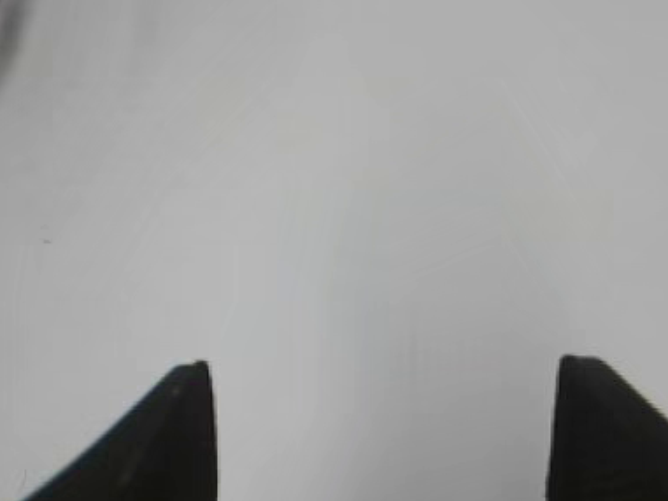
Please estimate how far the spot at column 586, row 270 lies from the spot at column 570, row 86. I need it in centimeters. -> Just about 11.4 cm.
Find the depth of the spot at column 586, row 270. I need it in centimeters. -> About 37.6 cm.
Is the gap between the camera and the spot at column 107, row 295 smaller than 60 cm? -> yes
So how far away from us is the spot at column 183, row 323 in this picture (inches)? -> 14.8 in from the camera.
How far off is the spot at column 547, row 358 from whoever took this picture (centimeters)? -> 35.4 cm from the camera.
